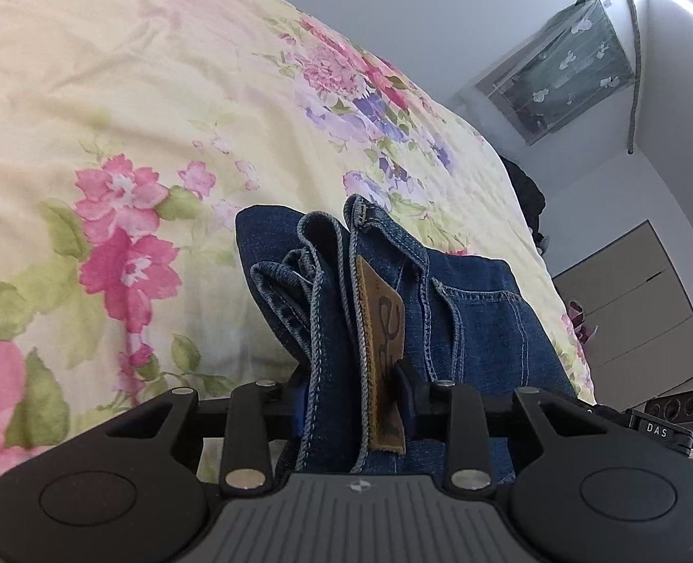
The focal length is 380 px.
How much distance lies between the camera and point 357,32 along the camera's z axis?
1589 mm

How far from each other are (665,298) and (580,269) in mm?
829

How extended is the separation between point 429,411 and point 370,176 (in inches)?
15.77

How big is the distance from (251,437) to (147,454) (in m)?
0.023

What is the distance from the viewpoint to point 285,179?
346 millimetres

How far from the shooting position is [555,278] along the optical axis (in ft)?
9.874

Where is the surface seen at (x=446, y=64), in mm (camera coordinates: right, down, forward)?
(554, -1220, 1856)

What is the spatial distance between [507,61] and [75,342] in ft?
7.997

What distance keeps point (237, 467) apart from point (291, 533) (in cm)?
2.0

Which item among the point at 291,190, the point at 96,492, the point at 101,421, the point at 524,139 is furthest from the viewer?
the point at 524,139

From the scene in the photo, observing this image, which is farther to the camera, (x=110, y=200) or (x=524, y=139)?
(x=524, y=139)

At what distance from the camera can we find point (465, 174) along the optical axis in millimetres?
735

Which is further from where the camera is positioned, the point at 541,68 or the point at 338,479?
the point at 541,68

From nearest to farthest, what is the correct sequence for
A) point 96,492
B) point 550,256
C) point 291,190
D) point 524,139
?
point 96,492, point 291,190, point 524,139, point 550,256

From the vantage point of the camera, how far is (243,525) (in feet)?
0.161

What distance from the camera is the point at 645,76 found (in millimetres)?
1900

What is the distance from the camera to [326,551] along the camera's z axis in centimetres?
4.5

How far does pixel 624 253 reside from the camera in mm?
2562

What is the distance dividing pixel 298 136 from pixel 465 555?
403mm

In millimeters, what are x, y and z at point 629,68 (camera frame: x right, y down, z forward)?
(2043, -1544, 1875)

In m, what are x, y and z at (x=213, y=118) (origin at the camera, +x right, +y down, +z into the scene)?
(-0.125, -0.151, 0.318)

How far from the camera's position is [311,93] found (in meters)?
0.468
